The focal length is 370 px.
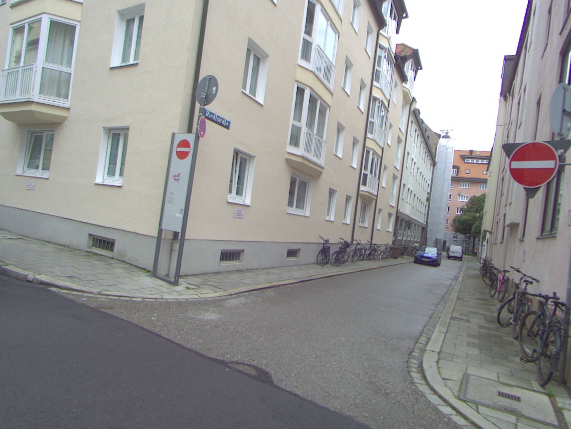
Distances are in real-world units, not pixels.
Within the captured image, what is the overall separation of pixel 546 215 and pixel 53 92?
12687 mm

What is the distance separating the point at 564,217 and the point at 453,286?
10357 millimetres

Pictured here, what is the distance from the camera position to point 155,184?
7.97m

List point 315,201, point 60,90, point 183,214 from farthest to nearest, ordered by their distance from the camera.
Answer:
point 315,201 → point 60,90 → point 183,214

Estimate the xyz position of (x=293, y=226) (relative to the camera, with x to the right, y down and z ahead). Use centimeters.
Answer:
(28, 42, 1319)

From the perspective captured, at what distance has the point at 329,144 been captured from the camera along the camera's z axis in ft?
50.7

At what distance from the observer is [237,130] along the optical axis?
964 centimetres

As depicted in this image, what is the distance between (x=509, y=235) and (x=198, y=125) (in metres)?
13.3

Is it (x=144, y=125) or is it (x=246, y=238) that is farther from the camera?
(x=246, y=238)

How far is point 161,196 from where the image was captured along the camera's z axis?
7980 mm

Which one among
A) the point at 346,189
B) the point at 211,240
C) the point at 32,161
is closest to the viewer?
the point at 211,240

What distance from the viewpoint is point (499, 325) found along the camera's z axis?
7.81 meters

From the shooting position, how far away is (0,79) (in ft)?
41.6

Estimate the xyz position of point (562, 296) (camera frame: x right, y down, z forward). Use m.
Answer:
(3.90, 1.10, 5.19)

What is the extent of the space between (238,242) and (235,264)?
60 centimetres

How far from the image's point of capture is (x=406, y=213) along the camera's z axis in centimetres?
3422

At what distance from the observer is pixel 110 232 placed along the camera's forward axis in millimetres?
8808

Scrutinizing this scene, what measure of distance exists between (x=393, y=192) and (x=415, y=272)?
34.4 ft

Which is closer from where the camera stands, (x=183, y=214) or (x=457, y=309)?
(x=183, y=214)

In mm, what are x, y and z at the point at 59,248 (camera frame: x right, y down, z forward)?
(-5650, 813, 9393)

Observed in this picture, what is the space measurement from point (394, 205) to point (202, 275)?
23.0 meters

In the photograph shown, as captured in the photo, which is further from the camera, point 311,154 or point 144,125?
point 311,154

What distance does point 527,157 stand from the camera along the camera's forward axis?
504cm
